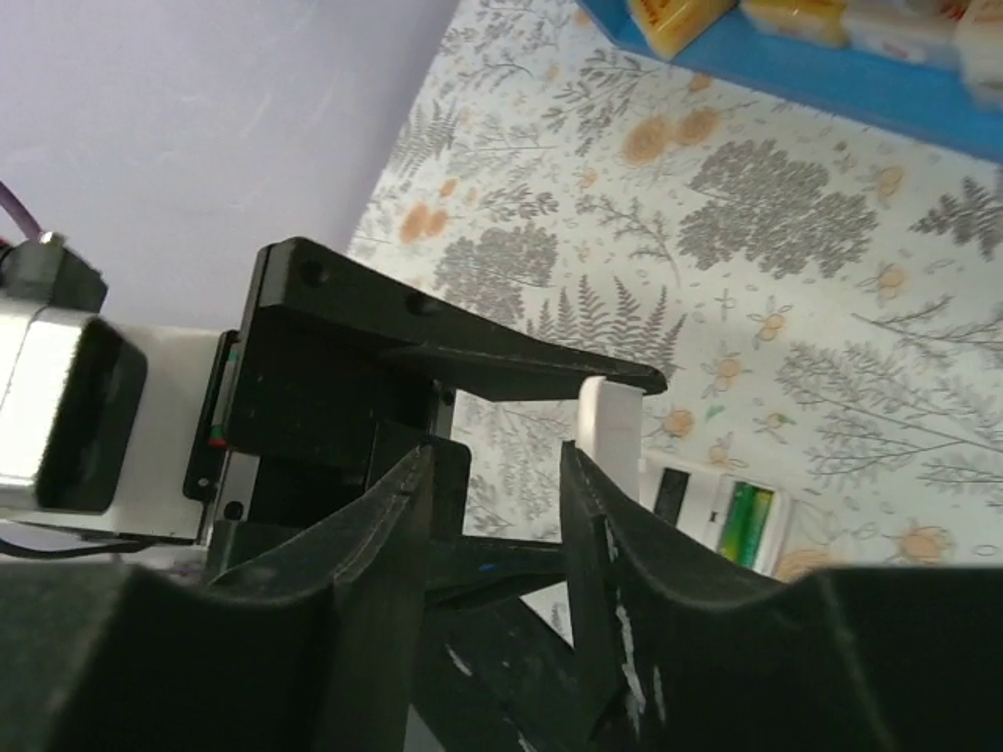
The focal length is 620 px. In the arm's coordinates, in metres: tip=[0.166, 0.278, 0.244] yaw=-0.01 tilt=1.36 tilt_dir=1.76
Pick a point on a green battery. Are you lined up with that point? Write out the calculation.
Green battery: at (764, 497)
Where the gripper would land, going straight down: (818, 557)
Error right in the picture ≈ -0.016 m
Error up in the picture ≈ 0.031 m
Picture right, in the arm's axes = (cos(yaw), sin(yaw)) = (cos(-0.01), sin(-0.01)) = (1.000, -0.010)
Picture up, in the arm's axes = (-sin(yaw), cos(yaw)) = (0.010, 1.000)
Move = error right * picture right + error up * picture up = -0.016 * (1.000, -0.010) + 0.031 * (0.010, 1.000) = (-0.016, 0.031) m
Target = tip + move = (0.166, 0.278) + (-0.016, 0.031) = (0.150, 0.309) m
Length of the move = sqrt((-0.016)^2 + 0.031^2) = 0.035 m
Lined up (within 0.02 m)? 0.035 >= 0.02, so no
